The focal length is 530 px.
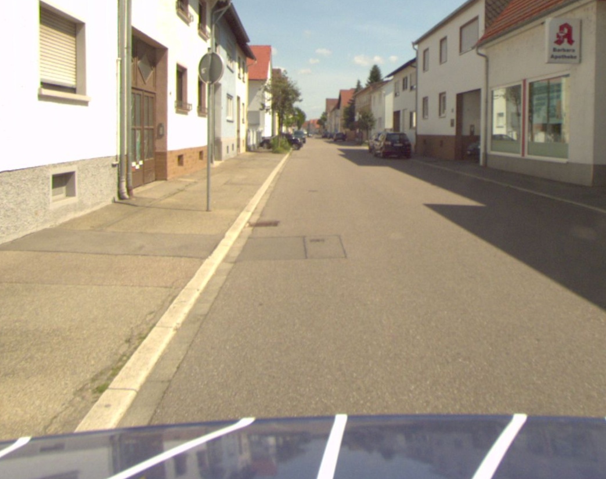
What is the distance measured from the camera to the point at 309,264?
6.83 meters

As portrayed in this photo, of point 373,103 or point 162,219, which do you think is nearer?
point 162,219

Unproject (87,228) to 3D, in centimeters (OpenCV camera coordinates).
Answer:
(-338, -23, 876)

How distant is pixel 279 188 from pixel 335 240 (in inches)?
297

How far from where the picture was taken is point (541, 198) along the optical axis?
43.3 ft

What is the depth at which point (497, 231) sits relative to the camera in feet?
28.5

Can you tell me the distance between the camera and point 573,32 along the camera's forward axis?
1344cm

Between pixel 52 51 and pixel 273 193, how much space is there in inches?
289

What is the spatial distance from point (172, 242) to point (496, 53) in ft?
56.0

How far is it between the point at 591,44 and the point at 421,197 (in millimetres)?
6369

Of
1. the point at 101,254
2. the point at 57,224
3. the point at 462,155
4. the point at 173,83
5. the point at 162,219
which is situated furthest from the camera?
the point at 462,155

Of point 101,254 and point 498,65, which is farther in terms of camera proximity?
point 498,65

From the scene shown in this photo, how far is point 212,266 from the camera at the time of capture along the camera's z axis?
6.80 m

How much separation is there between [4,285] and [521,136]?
1677 centimetres

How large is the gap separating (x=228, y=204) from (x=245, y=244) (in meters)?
3.84

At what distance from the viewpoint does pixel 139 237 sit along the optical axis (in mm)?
8385

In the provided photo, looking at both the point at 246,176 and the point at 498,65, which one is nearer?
the point at 246,176

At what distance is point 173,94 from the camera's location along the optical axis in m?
14.9

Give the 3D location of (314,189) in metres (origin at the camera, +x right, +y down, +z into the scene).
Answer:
(0.38, -1.45, 15.02)

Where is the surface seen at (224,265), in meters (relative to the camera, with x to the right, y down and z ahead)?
(-0.97, 0.30, 6.99)

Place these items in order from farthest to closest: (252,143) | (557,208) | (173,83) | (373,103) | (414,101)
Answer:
(373,103)
(252,143)
(414,101)
(173,83)
(557,208)

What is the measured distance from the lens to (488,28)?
20812 mm

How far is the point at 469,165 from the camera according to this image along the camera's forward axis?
23.8 metres
